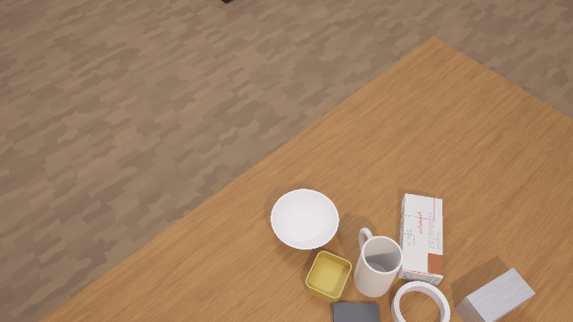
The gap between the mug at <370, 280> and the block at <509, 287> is 11.4 cm.
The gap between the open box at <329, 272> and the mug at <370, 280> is 0.7 cm.
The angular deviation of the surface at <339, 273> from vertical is 90 deg.
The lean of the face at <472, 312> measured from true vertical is 1 deg.
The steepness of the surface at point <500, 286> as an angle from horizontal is 0 deg.
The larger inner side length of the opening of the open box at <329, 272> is 7.0 cm.
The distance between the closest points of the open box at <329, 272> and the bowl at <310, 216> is 0.8 cm.
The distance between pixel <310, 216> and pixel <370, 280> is 18.8 cm.
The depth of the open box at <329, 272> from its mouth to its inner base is 2.5 cm.
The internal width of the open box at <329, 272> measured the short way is 6.0 cm.
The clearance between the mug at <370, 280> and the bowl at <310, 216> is 4.2 cm.
